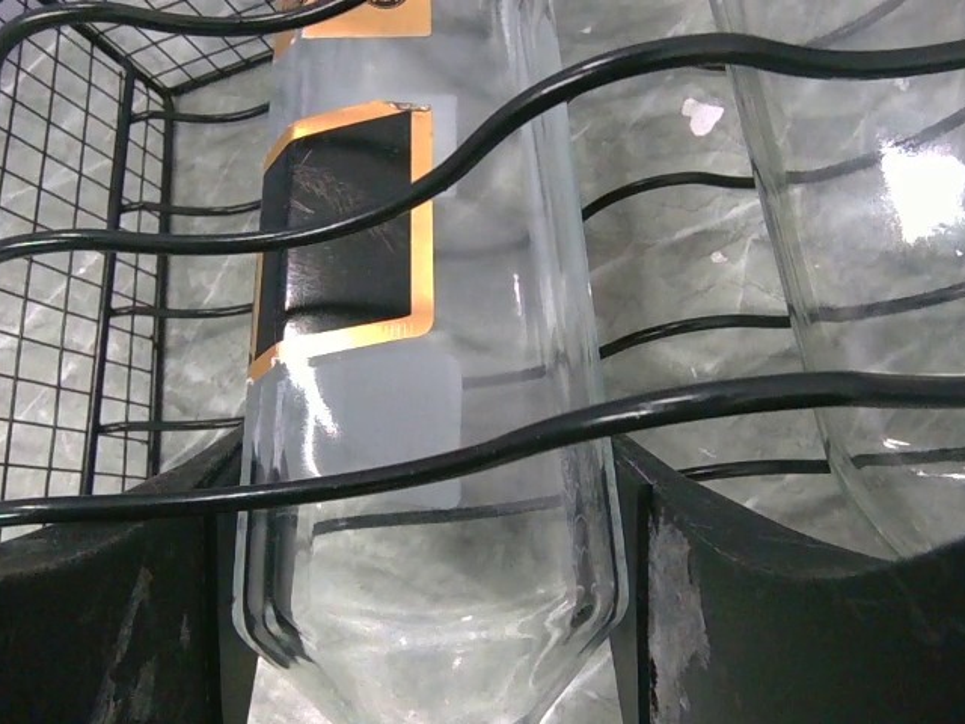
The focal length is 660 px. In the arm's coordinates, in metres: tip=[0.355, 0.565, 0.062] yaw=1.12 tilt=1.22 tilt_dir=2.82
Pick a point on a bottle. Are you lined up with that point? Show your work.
Bottle: at (431, 596)
Going straight down, the gripper lands at: (443, 441)
Error right in the image ≈ 0.013 m
Error up in the image ≈ -0.033 m
Image right, in the arm's axes = (cos(yaw), sin(yaw)) = (cos(1.12), sin(1.12)) = (0.436, 0.900)
Image up, in the arm's axes = (-sin(yaw), cos(yaw)) = (-0.900, 0.436)
Move = error right × image right + error up × image up = 0.013 × (0.436, 0.900) + (-0.033) × (-0.900, 0.436) = (0.035, -0.003) m
New position = tip + move = (0.355, 0.565) + (0.035, -0.003) = (0.390, 0.562) m
Length of the move = √(0.035² + (-0.003)²) = 0.035 m
Lined up (within 0.02 m)? 0.035 ≥ 0.02, so no
